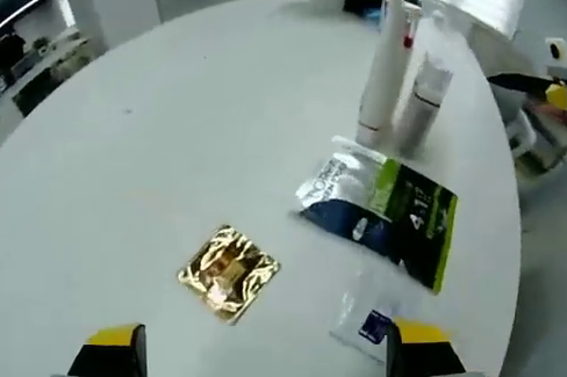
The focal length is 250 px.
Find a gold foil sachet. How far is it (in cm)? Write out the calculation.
Position in the image: (229, 273)
Edges: (203, 300), (254, 243)
Apparent size = √((254 − 203)² + (300 − 243)²) = 76 px
Physical size ≈ 6.2 cm
Depth = focal length × physical size ÷ apparent size = 250 × 6.2 ÷ 76 = 20.4 cm
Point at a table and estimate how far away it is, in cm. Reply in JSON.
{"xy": [131, 168], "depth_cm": 26.1}
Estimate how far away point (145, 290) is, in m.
0.19
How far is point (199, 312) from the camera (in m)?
0.18
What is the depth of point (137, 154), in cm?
27.2
